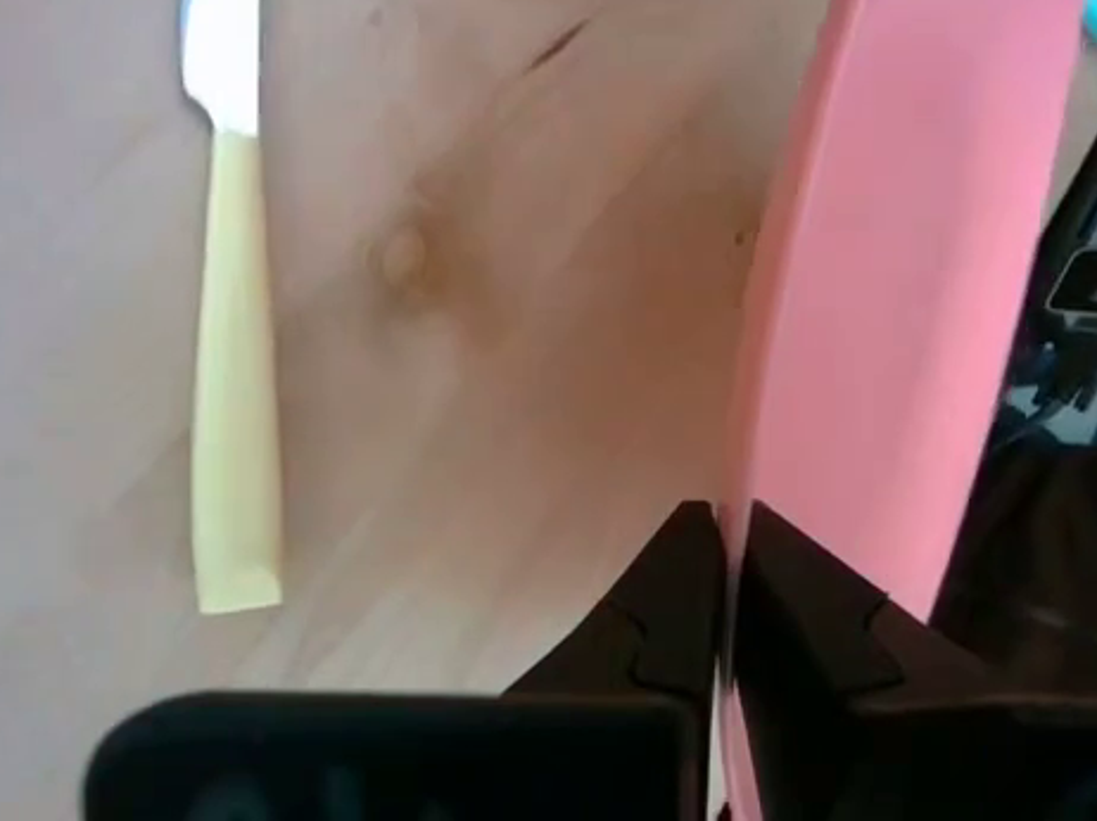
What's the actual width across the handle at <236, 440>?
1.8 cm
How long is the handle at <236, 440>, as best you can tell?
11.4 cm
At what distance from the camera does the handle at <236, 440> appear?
18.3 cm
